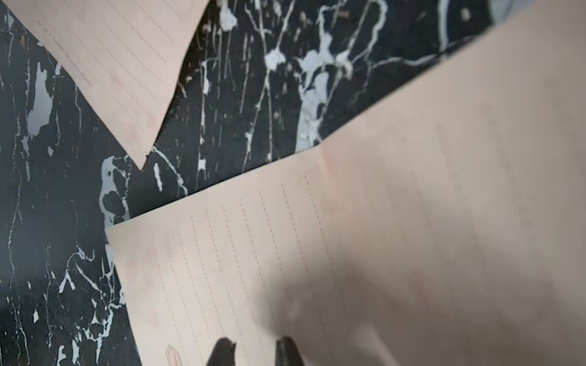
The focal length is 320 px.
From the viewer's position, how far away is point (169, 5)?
114 millimetres

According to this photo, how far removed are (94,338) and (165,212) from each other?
3.73 inches

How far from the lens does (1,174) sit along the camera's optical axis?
20.1 centimetres

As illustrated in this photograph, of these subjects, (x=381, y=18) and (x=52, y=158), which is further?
(x=52, y=158)

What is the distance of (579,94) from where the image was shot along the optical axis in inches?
2.82

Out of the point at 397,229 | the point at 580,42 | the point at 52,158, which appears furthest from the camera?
the point at 52,158

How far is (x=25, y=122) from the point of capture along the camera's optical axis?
177mm

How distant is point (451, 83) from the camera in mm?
81

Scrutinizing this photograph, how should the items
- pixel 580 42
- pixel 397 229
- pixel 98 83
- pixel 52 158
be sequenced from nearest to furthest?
pixel 580 42
pixel 397 229
pixel 98 83
pixel 52 158

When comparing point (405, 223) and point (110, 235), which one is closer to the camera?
point (405, 223)

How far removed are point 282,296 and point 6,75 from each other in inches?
8.56

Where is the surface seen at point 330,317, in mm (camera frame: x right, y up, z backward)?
(11, -38, -103)

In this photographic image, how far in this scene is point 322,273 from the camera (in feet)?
0.34

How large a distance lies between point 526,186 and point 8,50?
0.26m

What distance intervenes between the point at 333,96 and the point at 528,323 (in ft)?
0.22

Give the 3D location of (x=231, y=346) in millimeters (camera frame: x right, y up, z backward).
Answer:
(-18, -44, -94)

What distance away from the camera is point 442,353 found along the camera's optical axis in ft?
0.29

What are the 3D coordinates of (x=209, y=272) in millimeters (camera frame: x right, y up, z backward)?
(-33, -32, -123)

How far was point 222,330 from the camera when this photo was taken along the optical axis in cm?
12.3

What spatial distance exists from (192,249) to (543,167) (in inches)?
4.31

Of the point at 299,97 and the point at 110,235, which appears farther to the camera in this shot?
the point at 110,235

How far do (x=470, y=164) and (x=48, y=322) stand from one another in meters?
0.24

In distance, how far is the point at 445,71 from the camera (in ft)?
0.27
